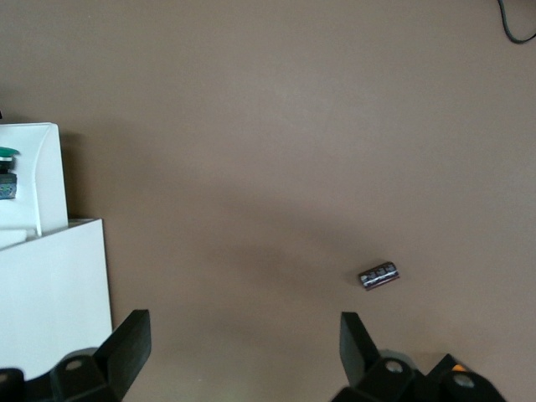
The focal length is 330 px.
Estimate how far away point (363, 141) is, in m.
0.535
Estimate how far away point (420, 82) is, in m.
0.514
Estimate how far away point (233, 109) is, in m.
0.543
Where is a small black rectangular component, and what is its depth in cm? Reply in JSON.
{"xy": [382, 274], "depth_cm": 54.5}
